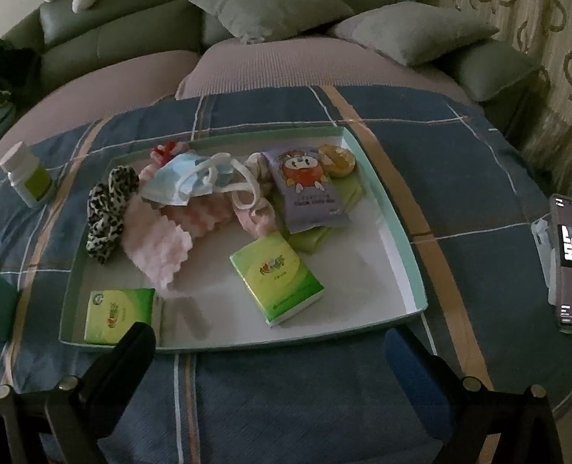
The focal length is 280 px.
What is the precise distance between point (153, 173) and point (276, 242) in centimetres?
14.9

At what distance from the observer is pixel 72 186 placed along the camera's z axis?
0.307 metres

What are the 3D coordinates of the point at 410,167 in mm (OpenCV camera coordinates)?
(155, -80, 312)

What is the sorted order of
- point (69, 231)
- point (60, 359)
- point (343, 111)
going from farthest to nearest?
point (343, 111) > point (69, 231) > point (60, 359)

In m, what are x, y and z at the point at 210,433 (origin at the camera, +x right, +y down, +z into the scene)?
(-0.049, 0.138, 0.147)

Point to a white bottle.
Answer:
(27, 175)

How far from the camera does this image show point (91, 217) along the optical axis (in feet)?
0.676

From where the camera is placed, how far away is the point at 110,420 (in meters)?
0.058

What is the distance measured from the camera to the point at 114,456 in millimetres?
122

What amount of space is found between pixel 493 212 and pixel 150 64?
911 mm

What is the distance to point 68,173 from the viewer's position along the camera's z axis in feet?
1.075

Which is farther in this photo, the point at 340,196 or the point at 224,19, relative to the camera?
the point at 224,19

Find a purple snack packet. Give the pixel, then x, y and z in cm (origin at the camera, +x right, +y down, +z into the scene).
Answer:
(308, 188), at (2.0, -3.9, 24.6)

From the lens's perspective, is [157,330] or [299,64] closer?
[157,330]

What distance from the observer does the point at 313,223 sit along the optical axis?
9.20 inches

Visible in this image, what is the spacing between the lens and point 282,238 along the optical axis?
22.1 cm

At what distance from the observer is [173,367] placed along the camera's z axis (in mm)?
177

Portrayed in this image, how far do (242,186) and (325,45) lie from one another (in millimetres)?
651

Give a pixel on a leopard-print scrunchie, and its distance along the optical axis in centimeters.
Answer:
[110, 206], 19.9 centimeters

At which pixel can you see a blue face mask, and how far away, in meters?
[182,181], 0.197 meters

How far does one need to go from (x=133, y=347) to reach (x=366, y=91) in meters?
0.524
